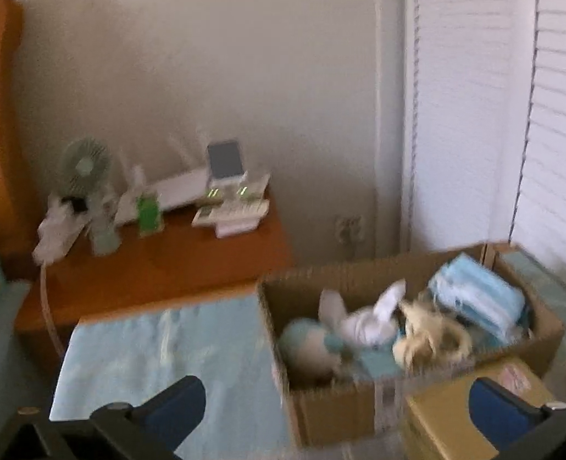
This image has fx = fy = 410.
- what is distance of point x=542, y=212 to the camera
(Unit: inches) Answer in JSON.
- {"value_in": 17.7}
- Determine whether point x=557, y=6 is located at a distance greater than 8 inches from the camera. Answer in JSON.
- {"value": true}
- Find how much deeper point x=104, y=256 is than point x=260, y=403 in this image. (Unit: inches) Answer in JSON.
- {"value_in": 15.1}
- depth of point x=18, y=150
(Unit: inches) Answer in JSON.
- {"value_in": 28.4}
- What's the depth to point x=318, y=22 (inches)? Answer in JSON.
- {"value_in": 32.8}
